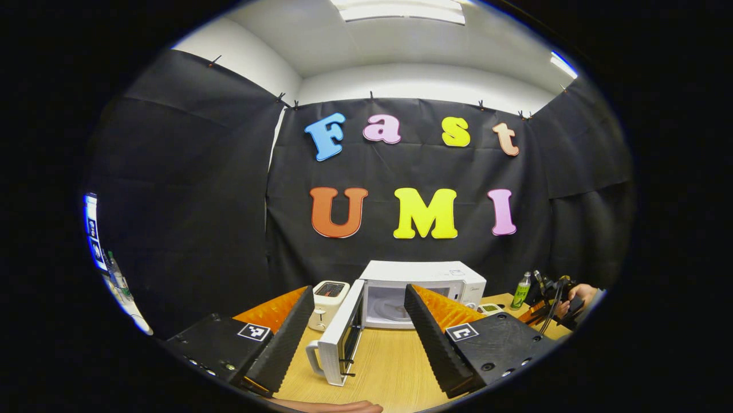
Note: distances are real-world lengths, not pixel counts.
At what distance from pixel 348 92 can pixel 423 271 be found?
5.914 feet

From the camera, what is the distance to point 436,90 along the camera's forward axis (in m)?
1.11

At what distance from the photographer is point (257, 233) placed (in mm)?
909

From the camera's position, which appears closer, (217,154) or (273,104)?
(217,154)

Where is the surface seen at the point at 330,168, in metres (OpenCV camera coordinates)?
(-0.199, -0.264, 1.014)

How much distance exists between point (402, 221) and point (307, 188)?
1.866 ft

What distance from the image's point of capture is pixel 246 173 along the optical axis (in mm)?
848

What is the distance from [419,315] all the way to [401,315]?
0.53 m

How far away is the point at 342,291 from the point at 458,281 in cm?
38.6

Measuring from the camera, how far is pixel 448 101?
965 mm

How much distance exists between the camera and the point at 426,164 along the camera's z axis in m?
0.95

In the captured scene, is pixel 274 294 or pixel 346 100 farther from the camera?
pixel 346 100

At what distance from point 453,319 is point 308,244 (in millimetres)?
954

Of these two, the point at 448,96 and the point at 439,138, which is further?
the point at 448,96

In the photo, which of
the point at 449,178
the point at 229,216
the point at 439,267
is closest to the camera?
the point at 439,267

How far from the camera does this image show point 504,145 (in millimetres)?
862

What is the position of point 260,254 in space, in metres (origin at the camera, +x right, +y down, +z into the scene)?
(-0.611, 0.300, 0.910)

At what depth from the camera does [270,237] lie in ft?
3.21

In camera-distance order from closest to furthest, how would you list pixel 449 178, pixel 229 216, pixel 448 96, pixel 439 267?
pixel 439 267 < pixel 229 216 < pixel 449 178 < pixel 448 96

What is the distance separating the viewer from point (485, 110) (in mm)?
922

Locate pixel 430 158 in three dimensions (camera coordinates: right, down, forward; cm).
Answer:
(37.2, -33.1, 95.3)

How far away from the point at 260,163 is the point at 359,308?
3.277 feet

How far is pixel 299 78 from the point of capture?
66.05 inches
